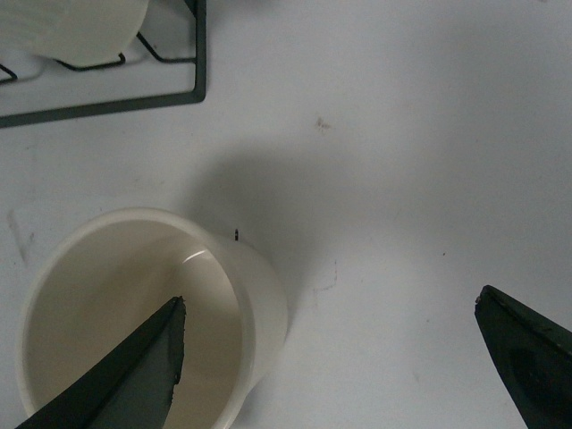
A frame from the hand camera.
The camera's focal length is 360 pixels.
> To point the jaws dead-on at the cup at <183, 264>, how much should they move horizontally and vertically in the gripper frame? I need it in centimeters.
Left by 7.1 cm, then down by 6.4 cm.
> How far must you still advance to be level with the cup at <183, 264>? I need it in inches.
Around 3.9 in.
